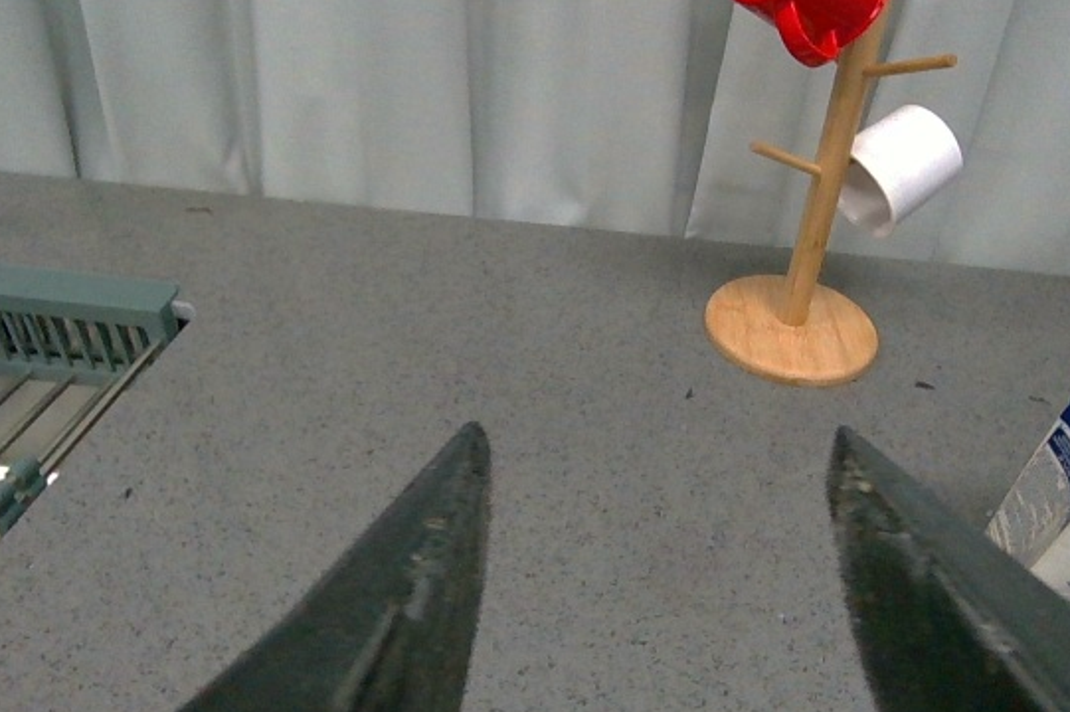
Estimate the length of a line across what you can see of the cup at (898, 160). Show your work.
Real span: about 8.8 cm
Edge pixels: (843, 210), (942, 123)
Apparent span = sqrt((942 - 843)^2 + (210 - 123)^2) = 132 px
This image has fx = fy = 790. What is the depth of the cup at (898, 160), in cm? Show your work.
Depth = focal length * real span / apparent span = 790 * 8.8 / 132 = 52.7 cm
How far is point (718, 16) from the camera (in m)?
0.627
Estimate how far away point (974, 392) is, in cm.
56.7
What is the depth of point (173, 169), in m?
0.737
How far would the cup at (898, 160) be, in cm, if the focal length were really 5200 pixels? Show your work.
Depth = focal length * real span / apparent span = 5200 * 8.8 / 132 = 346.7 cm
